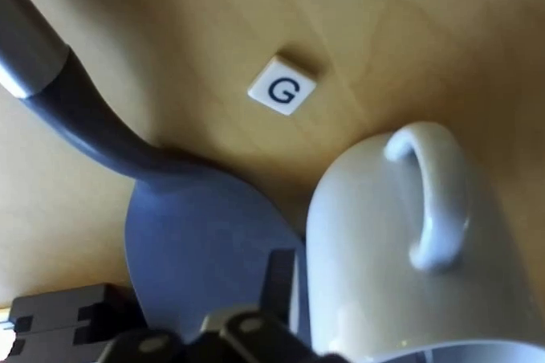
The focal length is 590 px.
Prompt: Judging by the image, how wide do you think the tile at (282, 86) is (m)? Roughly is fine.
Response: 0.02 m

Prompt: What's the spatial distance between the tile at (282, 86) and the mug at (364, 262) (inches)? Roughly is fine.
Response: 3 in

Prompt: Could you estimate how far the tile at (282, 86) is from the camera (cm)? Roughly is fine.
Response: 20 cm

